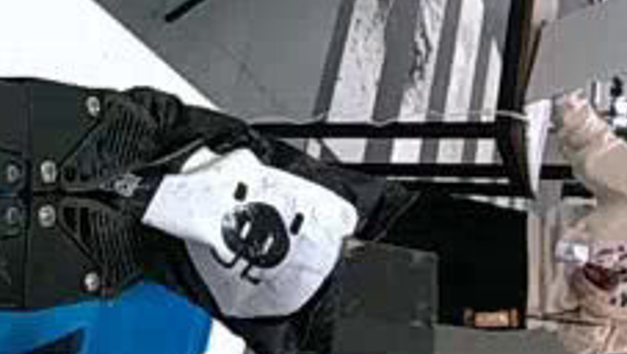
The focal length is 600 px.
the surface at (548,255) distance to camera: 5 feet.
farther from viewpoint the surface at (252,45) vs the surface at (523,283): The surface at (252,45).
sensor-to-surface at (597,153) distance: 5 feet.
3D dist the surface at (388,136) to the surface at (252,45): 3 feet.
